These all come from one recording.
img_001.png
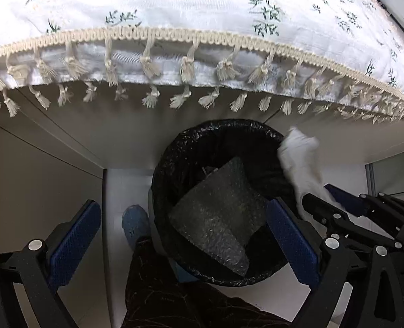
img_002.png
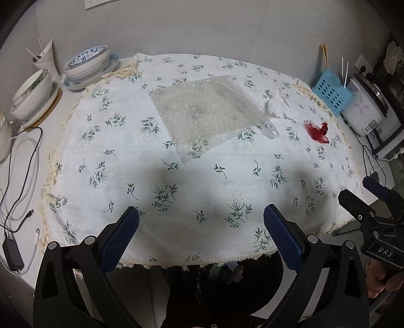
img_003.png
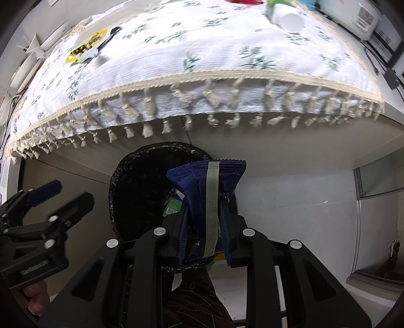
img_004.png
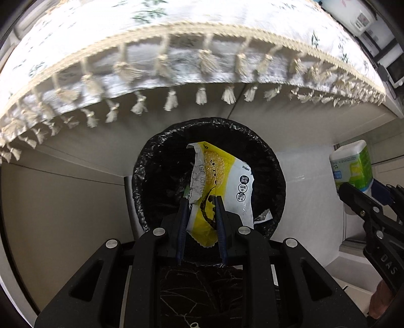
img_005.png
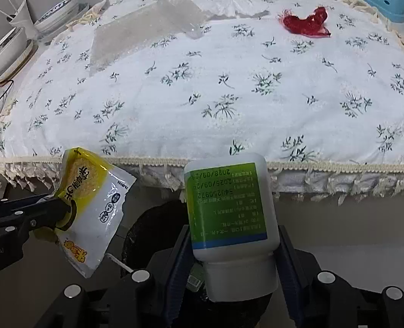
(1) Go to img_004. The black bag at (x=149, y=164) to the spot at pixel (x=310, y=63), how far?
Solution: roughly 0.274 meters
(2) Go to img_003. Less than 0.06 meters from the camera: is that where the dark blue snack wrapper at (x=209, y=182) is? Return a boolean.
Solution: false
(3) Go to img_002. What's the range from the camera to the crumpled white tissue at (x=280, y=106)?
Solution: roughly 0.332 meters
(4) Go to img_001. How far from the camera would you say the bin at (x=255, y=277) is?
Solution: roughly 0.303 meters
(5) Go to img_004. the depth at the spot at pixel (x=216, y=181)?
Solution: roughly 0.135 meters
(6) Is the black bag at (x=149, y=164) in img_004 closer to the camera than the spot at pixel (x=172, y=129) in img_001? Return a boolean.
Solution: true
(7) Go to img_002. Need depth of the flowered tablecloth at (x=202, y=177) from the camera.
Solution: roughly 0.244 meters
